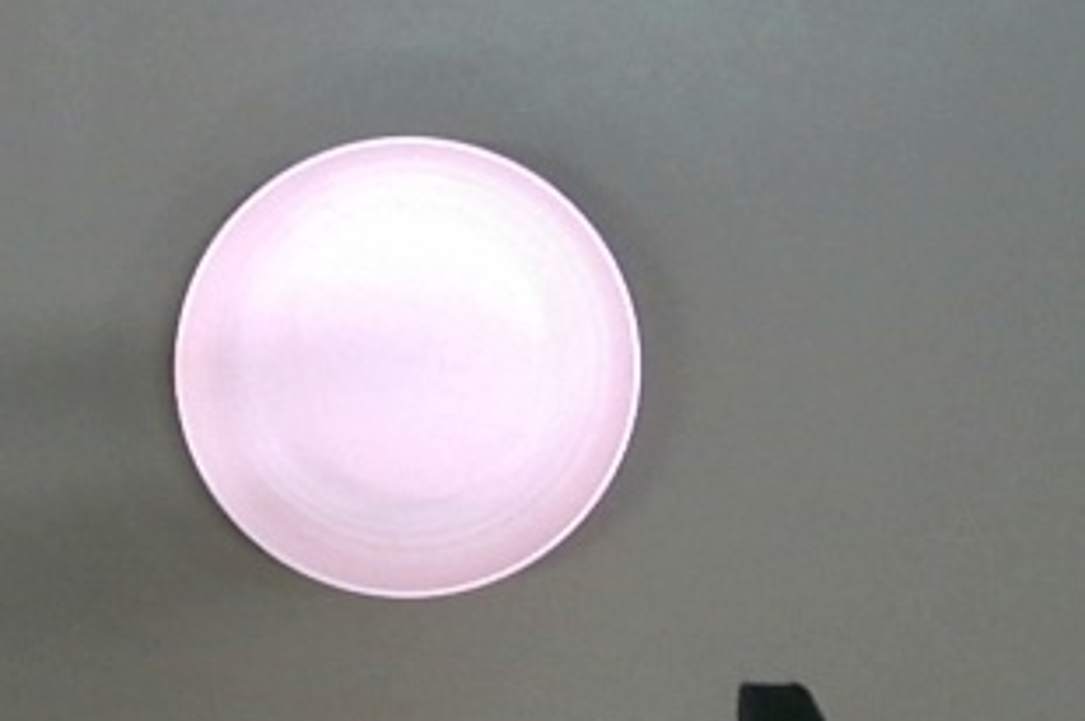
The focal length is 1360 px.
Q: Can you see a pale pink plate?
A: Yes
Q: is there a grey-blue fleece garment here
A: No
